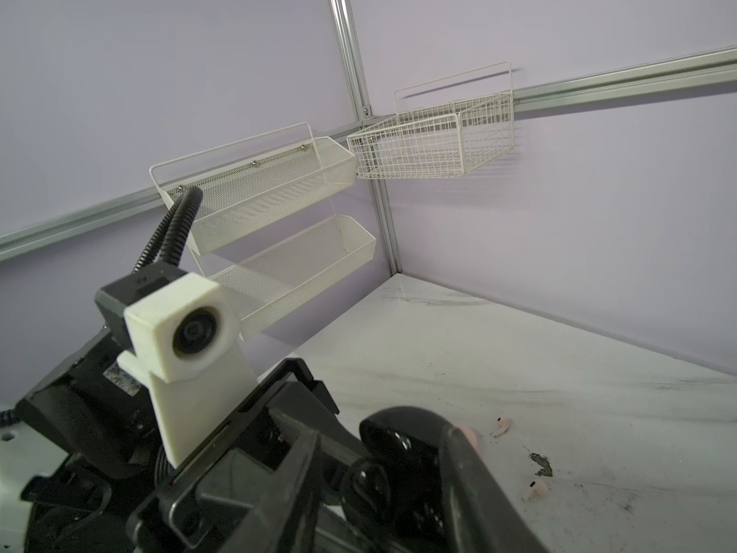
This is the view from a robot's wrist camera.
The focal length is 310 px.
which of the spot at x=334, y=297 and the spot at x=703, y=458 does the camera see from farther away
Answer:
the spot at x=334, y=297
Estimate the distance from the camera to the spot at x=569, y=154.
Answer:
19.0 in
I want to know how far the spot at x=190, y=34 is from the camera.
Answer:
20.8 in
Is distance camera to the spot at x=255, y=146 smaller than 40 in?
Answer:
yes
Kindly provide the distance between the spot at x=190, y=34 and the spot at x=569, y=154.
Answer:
25.9 in
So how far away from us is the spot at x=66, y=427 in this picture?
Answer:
6.9 in
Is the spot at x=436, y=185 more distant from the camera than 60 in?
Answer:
no
